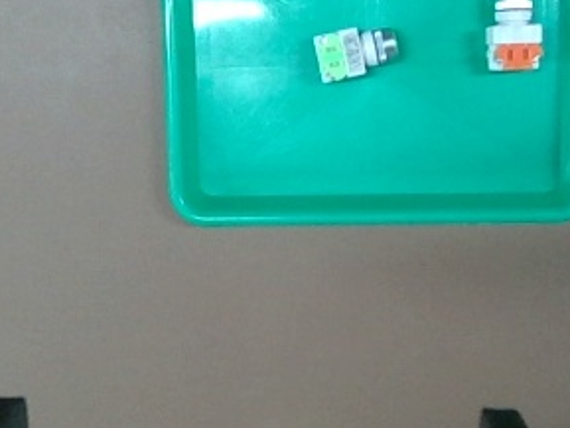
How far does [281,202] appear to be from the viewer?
2.075 feet

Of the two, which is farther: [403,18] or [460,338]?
[460,338]

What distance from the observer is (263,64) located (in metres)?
0.618

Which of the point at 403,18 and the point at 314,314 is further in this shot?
the point at 314,314

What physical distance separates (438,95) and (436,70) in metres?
0.021

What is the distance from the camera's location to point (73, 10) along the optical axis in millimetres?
620

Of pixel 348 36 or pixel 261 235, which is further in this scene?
pixel 261 235

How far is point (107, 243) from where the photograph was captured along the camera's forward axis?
656mm

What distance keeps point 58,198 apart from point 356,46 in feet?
0.920

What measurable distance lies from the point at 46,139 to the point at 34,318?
0.157m

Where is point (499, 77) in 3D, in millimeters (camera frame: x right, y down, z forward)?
(173, -110, 607)

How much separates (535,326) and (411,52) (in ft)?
0.830

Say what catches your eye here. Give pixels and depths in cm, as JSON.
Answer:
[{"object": "buttons", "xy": [352, 54], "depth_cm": 58.4}]

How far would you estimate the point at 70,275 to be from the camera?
0.663 m

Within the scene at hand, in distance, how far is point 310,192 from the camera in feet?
2.087

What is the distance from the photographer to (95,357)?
2.219ft

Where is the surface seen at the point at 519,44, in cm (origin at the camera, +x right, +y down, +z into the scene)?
(17.9, -13.0, 57.1)

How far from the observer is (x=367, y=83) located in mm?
615
